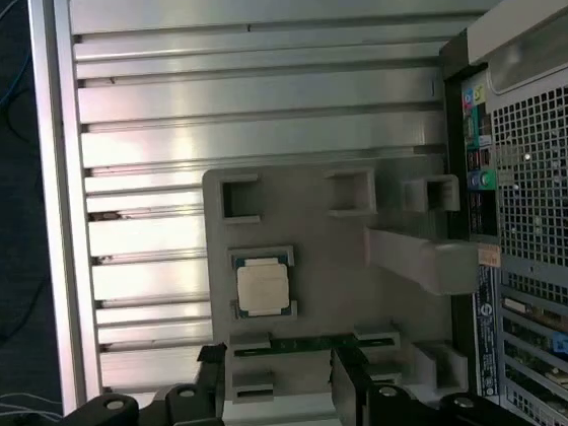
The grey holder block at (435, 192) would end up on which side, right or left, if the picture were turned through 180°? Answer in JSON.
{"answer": "left"}
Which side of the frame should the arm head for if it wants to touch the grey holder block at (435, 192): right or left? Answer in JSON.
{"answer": "right"}
